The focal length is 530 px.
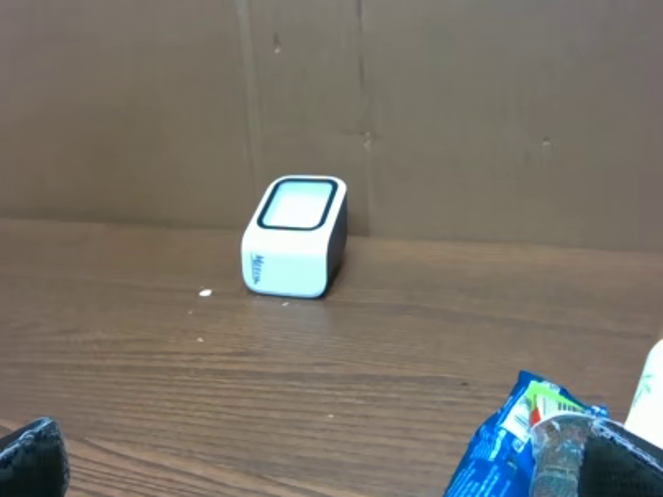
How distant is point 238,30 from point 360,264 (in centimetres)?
30.2

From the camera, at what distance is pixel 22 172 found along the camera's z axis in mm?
792

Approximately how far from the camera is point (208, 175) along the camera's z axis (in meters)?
0.698

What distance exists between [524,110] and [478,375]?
297 mm

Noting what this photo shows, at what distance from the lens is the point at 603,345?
42.4 centimetres

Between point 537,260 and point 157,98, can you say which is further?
point 157,98

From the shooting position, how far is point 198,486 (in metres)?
0.320

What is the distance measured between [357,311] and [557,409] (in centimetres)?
21.5

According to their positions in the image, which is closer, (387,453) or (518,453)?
(518,453)

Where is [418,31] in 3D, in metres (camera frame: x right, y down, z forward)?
(0.089, -0.225, 0.553)

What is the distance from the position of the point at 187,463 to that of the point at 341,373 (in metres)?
0.132

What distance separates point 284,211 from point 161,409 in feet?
0.778

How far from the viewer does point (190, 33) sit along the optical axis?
0.626m

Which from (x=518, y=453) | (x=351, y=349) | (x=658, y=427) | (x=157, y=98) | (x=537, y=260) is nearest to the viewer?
(x=658, y=427)

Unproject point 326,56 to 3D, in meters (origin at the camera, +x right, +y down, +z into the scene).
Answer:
(-0.006, -0.213, 0.591)

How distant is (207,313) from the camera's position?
50.9 cm

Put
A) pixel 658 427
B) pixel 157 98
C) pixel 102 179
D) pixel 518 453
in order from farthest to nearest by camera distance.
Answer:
pixel 102 179 > pixel 157 98 > pixel 518 453 > pixel 658 427

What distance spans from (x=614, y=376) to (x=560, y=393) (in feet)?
0.281

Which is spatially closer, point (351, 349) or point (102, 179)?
point (351, 349)

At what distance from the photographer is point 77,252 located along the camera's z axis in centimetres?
67.1

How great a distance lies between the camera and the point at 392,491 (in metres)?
0.308

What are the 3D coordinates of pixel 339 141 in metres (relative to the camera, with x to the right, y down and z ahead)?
(0.009, -0.126, 0.627)

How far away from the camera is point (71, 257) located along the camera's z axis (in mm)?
662
